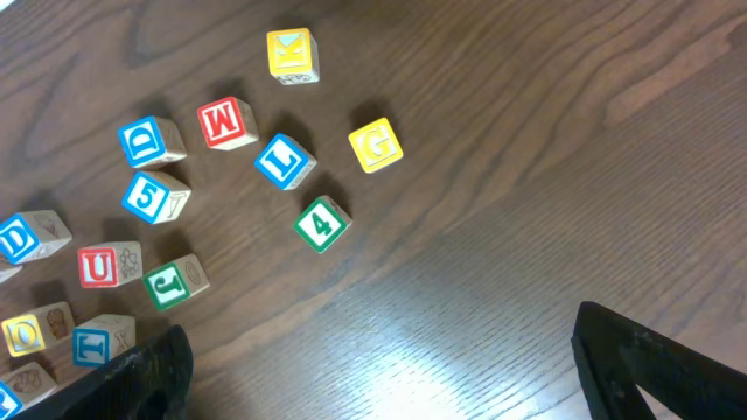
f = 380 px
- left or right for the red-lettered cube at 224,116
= left
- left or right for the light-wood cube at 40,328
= left
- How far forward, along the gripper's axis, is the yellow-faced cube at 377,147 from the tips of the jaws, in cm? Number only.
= 18.5
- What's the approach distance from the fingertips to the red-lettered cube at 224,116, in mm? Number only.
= 200
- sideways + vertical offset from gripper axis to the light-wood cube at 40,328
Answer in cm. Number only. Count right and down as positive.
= -25.7, 13.5
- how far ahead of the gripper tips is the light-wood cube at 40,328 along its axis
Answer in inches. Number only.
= 6.0
